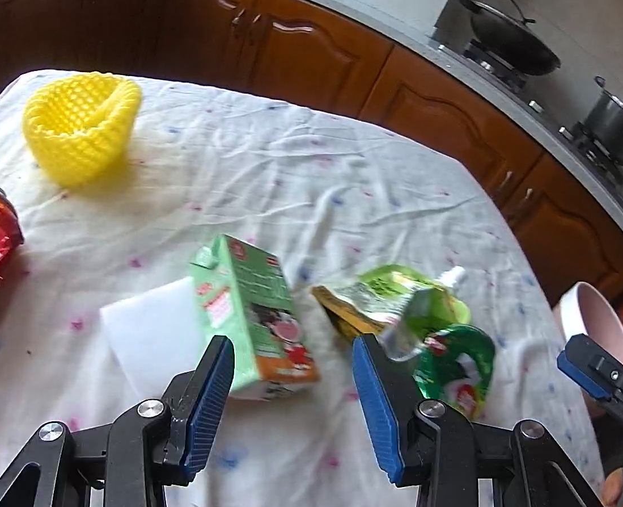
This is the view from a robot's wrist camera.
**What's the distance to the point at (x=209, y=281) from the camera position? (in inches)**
Roughly 7.1 in from the viewpoint.

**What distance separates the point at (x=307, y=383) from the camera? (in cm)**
The camera is 17.0 cm from the point at (x=307, y=383).

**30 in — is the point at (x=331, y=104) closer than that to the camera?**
no

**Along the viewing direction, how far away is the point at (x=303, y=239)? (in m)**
Somewhere near 0.275 m.

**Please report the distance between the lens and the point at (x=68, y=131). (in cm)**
Around 23.0 cm.

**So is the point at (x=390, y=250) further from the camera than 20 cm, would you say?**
yes

